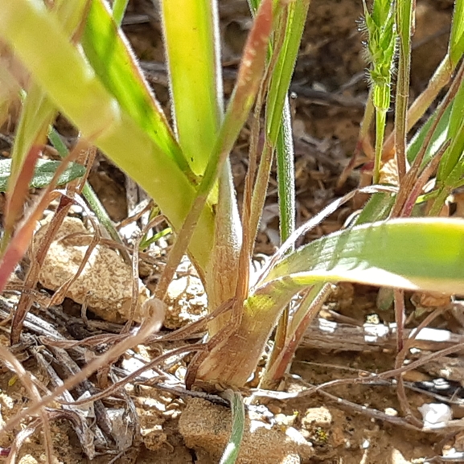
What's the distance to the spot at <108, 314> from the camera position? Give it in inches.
roughly 9.2in
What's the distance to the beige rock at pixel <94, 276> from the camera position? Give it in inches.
roughly 9.2in
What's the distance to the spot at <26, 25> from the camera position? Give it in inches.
roughly 5.6in
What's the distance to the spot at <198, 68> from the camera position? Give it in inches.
roughly 7.3in
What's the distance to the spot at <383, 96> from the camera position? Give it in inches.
roughly 7.4in
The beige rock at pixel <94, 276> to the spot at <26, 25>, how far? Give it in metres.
roughly 0.102m
